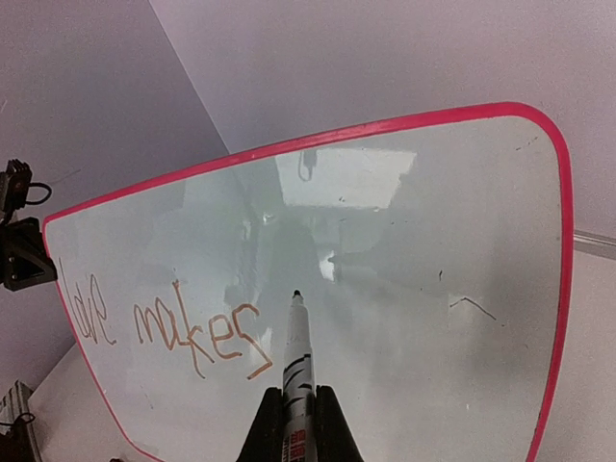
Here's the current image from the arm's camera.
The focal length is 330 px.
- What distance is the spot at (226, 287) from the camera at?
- 18.9 cm.
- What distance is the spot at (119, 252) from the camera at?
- 22.3 cm.
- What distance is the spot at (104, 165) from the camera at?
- 57.9 cm.
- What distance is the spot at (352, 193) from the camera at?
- 14.7 cm.
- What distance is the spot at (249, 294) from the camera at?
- 18.4 cm.
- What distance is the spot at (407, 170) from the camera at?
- 13.5 cm.
